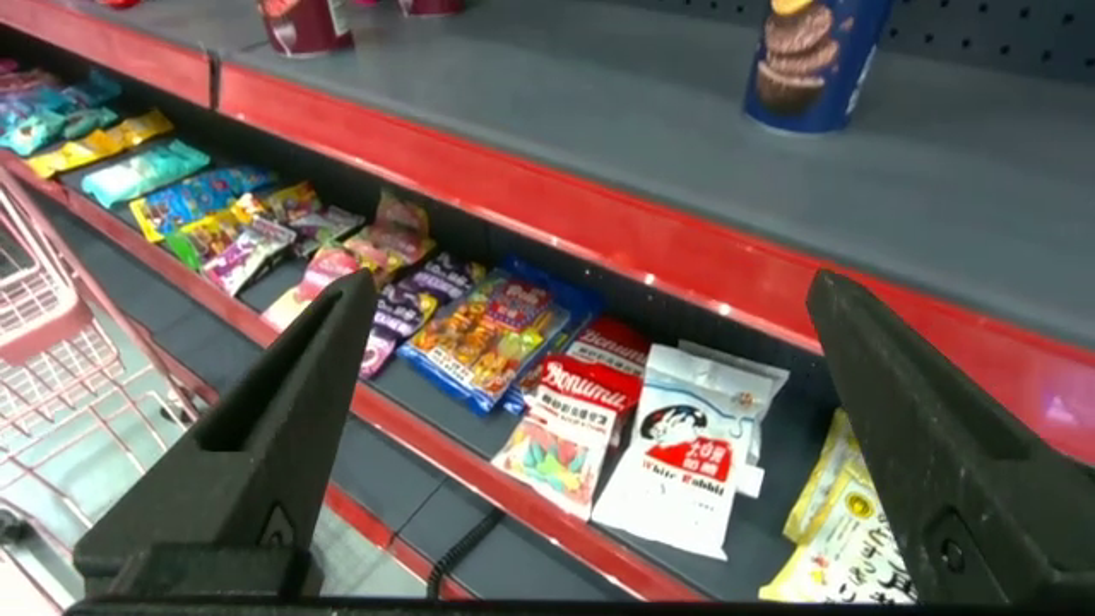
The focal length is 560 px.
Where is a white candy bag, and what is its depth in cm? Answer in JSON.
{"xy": [668, 498], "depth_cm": 59.9}
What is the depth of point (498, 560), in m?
0.99
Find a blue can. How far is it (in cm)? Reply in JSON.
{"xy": [818, 36], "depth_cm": 30.4}
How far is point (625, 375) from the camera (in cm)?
69.2
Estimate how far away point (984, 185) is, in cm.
30.7
